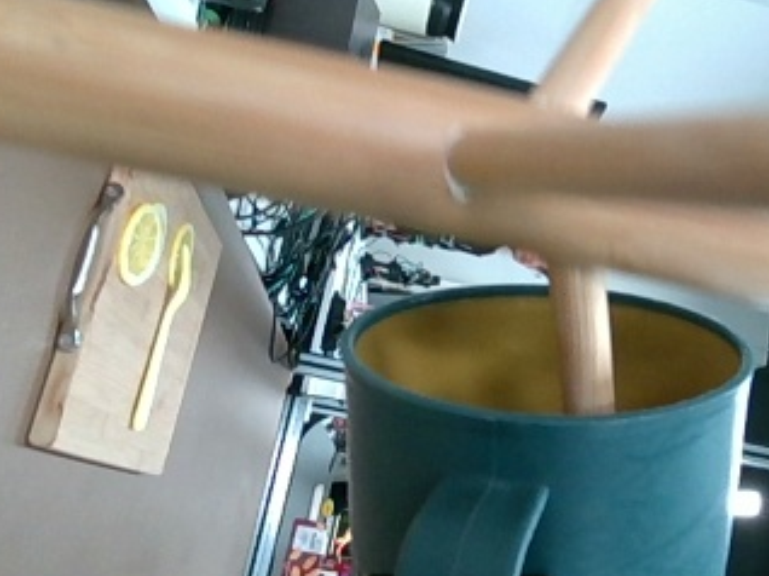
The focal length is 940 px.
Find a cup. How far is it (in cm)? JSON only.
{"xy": [484, 487], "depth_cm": 14.9}
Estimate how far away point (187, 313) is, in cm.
87.5
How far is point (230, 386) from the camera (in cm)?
129.2
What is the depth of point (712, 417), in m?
0.158
